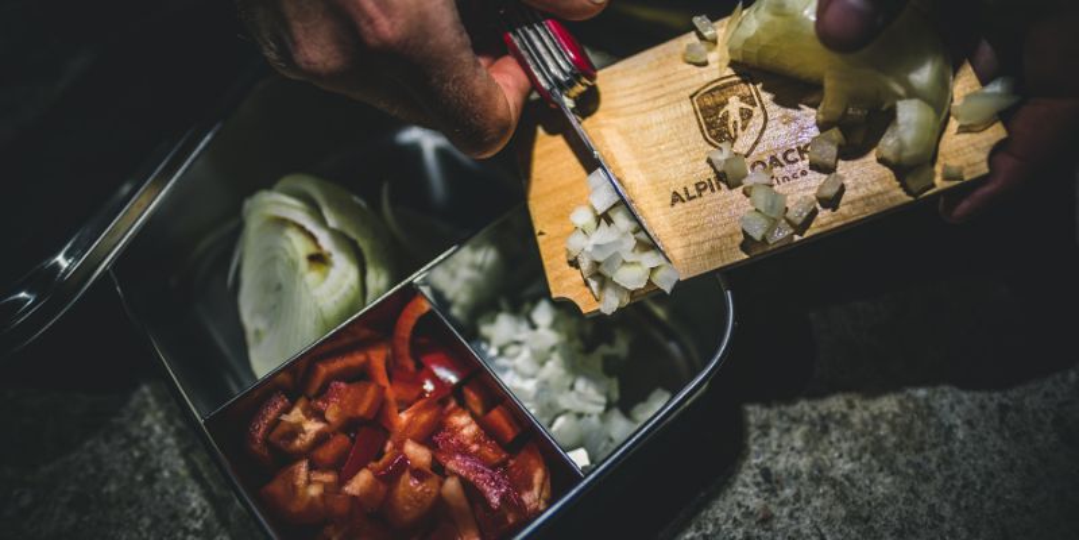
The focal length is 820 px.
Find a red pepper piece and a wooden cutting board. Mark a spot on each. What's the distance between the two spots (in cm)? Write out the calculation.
Red pepper piece: pixel (482, 479), depth ≈ 27.9 cm
Wooden cutting board: pixel (681, 178), depth ≈ 29.3 cm
Difference across the image ≈ 12.5 cm
Depth difference = 29.3 - 27.9 = 1.4 cm
Distance = √(difference across the image² + depth difference²) = √(12.5² + 1.4²) = 12.6 cm
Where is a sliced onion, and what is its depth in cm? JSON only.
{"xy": [909, 135], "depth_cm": 26.9}
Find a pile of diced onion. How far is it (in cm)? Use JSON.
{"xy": [564, 377], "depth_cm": 34.2}
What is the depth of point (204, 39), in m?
0.383
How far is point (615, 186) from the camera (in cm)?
29.1
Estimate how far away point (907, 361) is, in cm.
32.9
